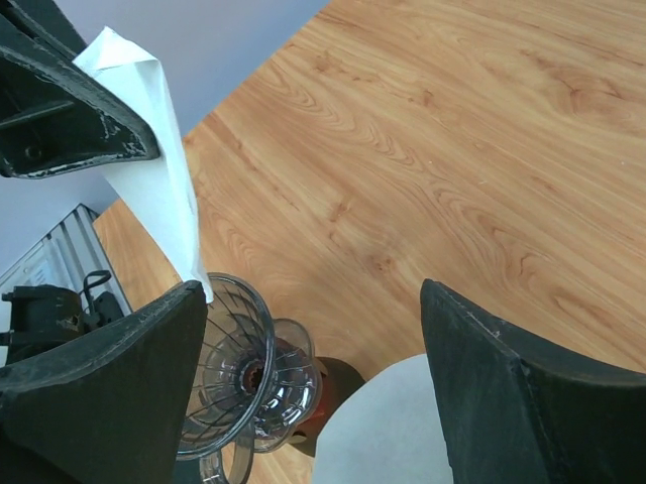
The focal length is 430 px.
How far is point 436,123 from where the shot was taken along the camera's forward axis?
1.688 ft

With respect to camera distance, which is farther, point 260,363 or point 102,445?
point 260,363

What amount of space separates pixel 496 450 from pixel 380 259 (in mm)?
381

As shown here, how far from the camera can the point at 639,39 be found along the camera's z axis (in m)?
0.462

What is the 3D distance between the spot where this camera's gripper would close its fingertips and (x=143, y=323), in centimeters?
5.8

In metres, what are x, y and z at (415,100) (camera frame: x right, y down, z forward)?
(0.115, -0.178, 0.543)

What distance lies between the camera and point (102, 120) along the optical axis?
15.3cm

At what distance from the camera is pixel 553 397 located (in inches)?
2.58

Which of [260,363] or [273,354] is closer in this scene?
[273,354]

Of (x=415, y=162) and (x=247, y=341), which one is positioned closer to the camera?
(x=247, y=341)

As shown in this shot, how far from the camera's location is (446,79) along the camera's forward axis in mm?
539

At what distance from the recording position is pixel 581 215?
0.406 m

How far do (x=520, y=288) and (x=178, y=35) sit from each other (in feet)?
1.924

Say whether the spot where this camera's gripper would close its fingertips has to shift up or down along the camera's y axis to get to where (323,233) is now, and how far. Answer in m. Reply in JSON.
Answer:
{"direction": "up", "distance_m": 0.027}

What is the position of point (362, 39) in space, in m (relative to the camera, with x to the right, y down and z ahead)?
(0.058, -0.296, 0.630)

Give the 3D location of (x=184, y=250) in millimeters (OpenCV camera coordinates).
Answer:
(-53, 3, 165)

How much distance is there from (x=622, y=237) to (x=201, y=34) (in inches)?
24.31

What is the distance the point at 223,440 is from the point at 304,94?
1.686 ft

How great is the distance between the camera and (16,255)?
708 mm

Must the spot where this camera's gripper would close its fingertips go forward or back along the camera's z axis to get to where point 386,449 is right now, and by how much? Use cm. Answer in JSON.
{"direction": "forward", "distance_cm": 2.3}

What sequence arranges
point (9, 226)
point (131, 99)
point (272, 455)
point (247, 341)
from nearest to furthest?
point (131, 99)
point (247, 341)
point (272, 455)
point (9, 226)

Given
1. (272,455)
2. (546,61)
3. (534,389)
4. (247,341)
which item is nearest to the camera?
(534,389)

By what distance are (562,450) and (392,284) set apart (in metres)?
0.385

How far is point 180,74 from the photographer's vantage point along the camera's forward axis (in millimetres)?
677

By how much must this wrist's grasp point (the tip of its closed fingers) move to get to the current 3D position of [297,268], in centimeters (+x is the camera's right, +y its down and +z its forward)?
(-2.1, 1.4, 35.1)

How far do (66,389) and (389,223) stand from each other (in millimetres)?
432

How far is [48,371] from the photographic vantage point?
7.2 cm
